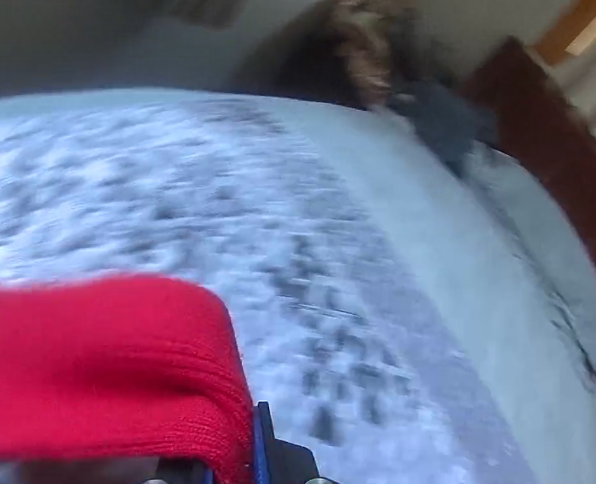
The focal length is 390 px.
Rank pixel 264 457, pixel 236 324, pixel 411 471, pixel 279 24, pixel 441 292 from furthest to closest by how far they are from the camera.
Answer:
pixel 279 24
pixel 441 292
pixel 411 471
pixel 236 324
pixel 264 457

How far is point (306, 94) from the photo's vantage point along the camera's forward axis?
1.437 meters

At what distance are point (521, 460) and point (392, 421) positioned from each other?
0.338 meters

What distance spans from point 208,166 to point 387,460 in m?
0.272

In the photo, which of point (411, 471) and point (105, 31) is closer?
point (411, 471)

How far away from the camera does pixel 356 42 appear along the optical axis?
1.318m

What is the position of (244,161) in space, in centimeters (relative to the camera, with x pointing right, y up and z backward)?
(-4.8, 7.6, -36.1)

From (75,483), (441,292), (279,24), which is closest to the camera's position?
(75,483)

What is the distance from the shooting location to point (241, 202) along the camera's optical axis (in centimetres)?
31.4

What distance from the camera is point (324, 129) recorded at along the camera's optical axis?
60.5 centimetres

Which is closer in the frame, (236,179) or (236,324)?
(236,324)

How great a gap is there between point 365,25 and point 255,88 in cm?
50.5

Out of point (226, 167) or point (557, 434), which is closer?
point (226, 167)

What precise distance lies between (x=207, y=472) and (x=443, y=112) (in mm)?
1204

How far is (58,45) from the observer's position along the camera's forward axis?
647 millimetres

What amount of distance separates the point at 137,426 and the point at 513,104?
168.4 cm

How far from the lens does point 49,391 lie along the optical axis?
96 mm

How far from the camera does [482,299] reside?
63.6cm

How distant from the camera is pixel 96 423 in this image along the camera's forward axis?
0.299 ft

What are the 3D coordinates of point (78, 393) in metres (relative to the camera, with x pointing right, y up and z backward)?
(-0.066, -0.044, -0.098)

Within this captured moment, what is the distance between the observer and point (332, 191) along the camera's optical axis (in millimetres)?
456

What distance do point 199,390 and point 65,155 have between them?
0.640ft

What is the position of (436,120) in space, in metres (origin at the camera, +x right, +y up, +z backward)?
(0.419, 0.372, -1.079)
